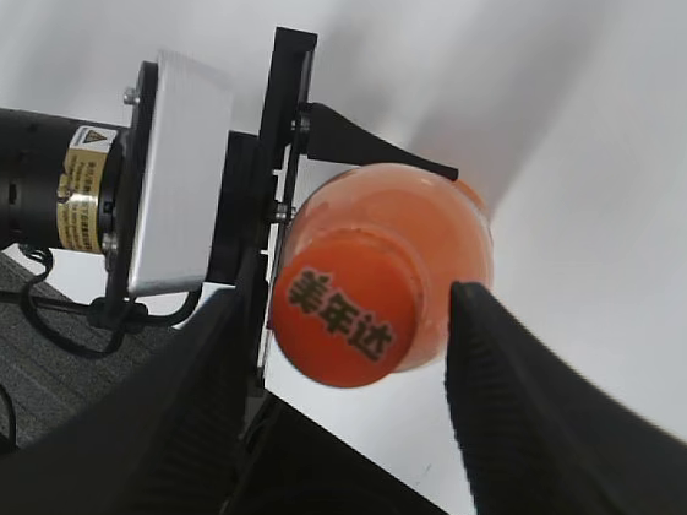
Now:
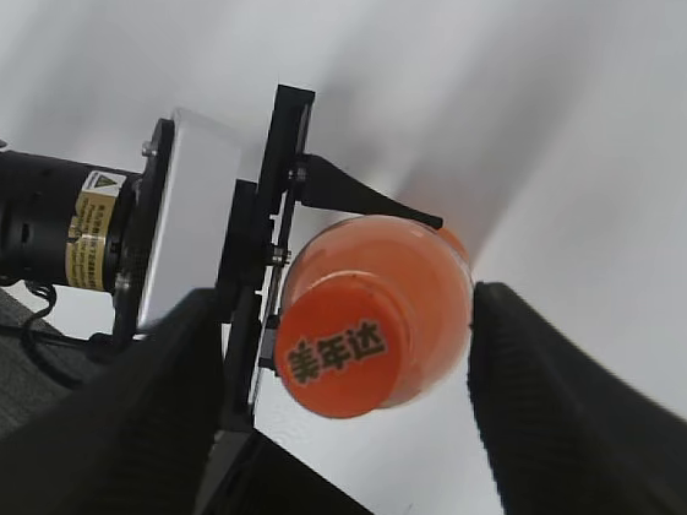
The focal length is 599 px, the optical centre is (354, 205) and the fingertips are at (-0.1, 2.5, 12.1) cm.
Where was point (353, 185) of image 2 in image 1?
[361, 136]
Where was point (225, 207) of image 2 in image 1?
[219, 161]
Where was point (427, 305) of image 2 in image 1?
[443, 261]
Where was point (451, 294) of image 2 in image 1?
[468, 247]
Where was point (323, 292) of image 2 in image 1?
[327, 247]
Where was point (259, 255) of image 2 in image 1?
[261, 212]
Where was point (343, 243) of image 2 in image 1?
[348, 195]
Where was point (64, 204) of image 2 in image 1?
[51, 161]
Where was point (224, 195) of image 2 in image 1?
[217, 148]
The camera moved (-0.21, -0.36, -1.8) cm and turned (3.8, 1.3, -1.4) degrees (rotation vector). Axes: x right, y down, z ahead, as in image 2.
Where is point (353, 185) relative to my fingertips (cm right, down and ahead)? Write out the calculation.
In image 1: (361, 136)
Lens distortion: small
With the camera's turn undone = (361, 136) rotated by (-3.8, -1.3, 1.4) degrees = (349, 176)
Disparity in y = 176 − 185 = -9 px, too small to triangulate
Estimated depth ≈ 27.9 cm
Right of the camera = (x − centre x) × depth ÷ focal length = (353 − 354) × 27.9 ÷ 599 = 0.0 cm
Down from the camera = (y − centre y) × depth ÷ focal length = (185 − 205) × 27.9 ÷ 599 = -0.9 cm
Offset = (right, down, depth) − fingertips = (0.0, -0.9, 27.9) − (-0.1, 2.5, 12.1) = (0.1, -3.4, 15.8) cm
If I closed now, would that point be between the fingertips? no
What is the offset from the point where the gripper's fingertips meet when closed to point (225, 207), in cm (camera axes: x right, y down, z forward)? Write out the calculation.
In image 1: (219, 161)
Lens distortion: small
With the camera's turn undone = (219, 161) rotated by (-3.8, -1.3, 1.4) degrees = (206, 197)
Disparity in x = 206 − 225 = -19 px
Pixels from centre = 206 − 354 = -148 px
Depth = (focal length × move right − pixels from centre × move ahead) ÷ disparity = (599 × (-0.21) − (-148) × (-1.8)) ÷ (-19) = (-125.79 − 266.4) ÷ (-19) = -392.19 ÷ (-19) = 20.6 cm
Right of the camera = (x − centre x) × depth ÷ focal length = (225 − 354) × 20.6 ÷ 599 = -4.4 cm
Down from the camera = (y − centre y) × depth ÷ focal length = (207 − 205) × 20.6 ÷ 599 = 0.1 cm
Offset = (right, down, depth) − fingertips = (-4.4, 0.1, 20.6) − (-0.1, 2.5, 12.1) = (-4.3, -2.4, 8.5) cm
If I closed now, would that point be between the fingertips? no
